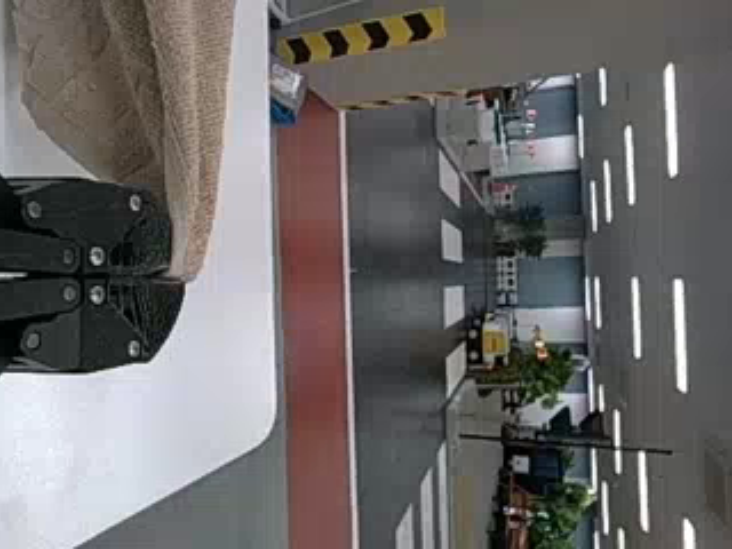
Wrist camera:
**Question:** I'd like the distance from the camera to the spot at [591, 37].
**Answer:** 2.227 m.

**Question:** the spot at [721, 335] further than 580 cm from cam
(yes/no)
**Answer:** No.

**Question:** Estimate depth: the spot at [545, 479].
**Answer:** 12.557 m.

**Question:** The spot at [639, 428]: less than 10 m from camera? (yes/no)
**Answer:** Yes.

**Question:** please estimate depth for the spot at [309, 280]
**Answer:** 2.703 m.

